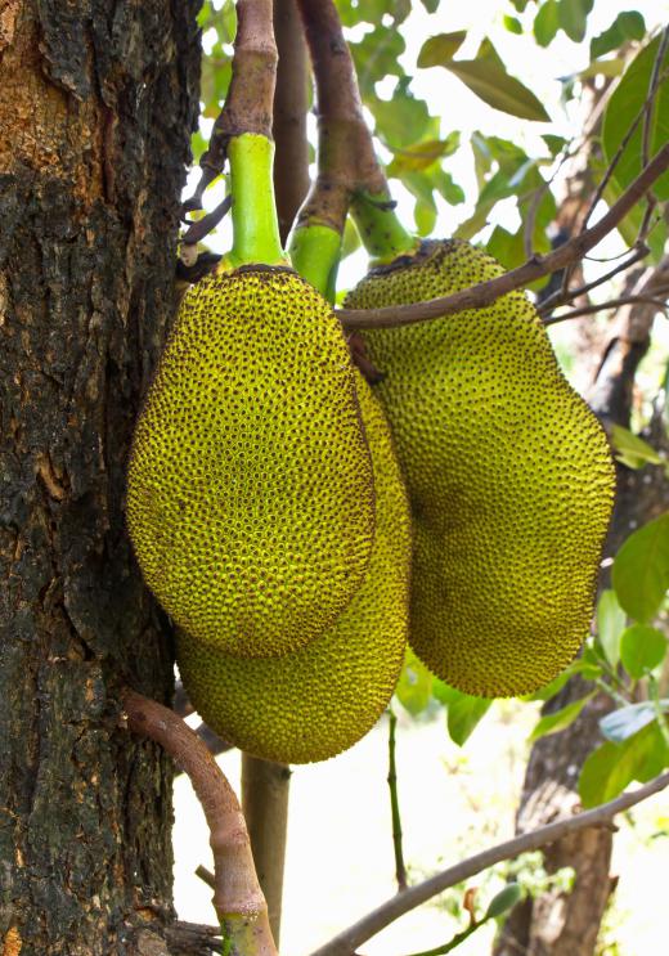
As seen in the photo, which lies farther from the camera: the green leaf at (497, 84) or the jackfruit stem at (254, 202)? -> the green leaf
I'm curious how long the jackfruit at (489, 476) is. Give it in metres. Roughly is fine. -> approximately 0.4 m
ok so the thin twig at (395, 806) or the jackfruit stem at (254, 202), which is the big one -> the thin twig
